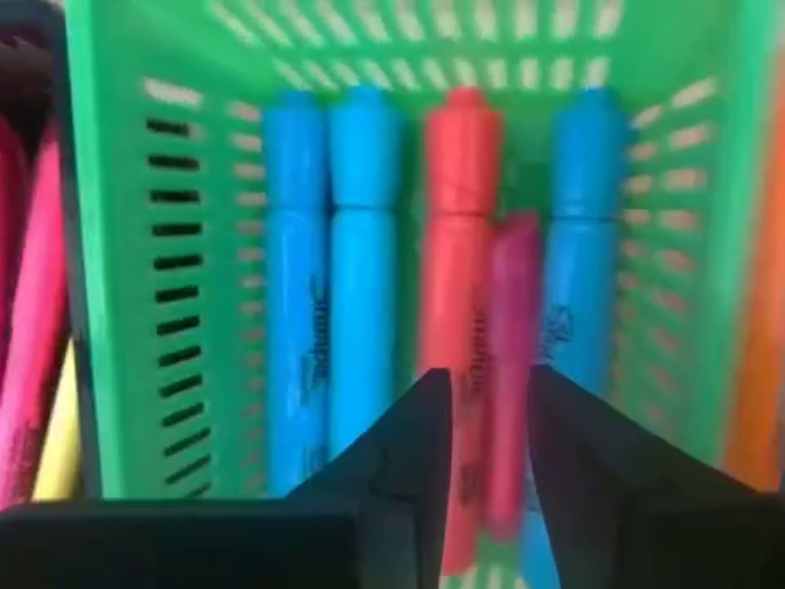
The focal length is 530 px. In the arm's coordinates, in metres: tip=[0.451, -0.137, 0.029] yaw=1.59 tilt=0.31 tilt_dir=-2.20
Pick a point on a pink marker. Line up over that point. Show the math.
Pink marker: at (515, 251)
Where the gripper would land: (505, 358)
Gap right in the picture ≈ 0.001 m
Gap up in the picture ≈ 0.026 m
Picture right, in the arm's axes = (cos(yaw), sin(yaw)) = (cos(1.59), sin(1.59)) = (-0.019, 1.000)
Picture up, in the arm's axes = (-sin(yaw), cos(yaw)) = (-1.000, -0.019)
Move = gap right × picture right + gap up × picture up = 0.001 × (-0.019, 1.000) + 0.026 × (-1.000, -0.019) = (-0.026, 0.001) m
Goal = tip + move = (0.451, -0.137) + (-0.026, 0.001) = (0.425, -0.136) m
Length of the move = √((-0.026)² + 0.001²) = 0.026 m
Lined up already (within 0.02 m)? 0.026 ≥ 0.02, so no
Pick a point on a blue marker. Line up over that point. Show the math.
Blue marker: at (293, 120)
Where the gripper would land: (505, 358)
Gap right in the picture ≈ -0.053 m
Gap up in the picture ≈ 0.058 m
Picture right, in the arm's axes = (cos(yaw), sin(yaw)) = (cos(1.59), sin(1.59)) = (-0.019, 1.000)
Picture up, in the arm's axes = (-sin(yaw), cos(yaw)) = (-1.000, -0.019)
Move = gap right × picture right + gap up × picture up = -0.053 × (-0.019, 1.000) + 0.058 × (-1.000, -0.019) = (-0.057, -0.054) m
Goal = tip + move = (0.451, -0.137) + (-0.057, -0.054) = (0.394, -0.191) m
Length of the move = √((-0.057)² + (-0.054)²) = 0.079 m
Lined up already (within 0.02 m)? 0.079 ≥ 0.02, so no
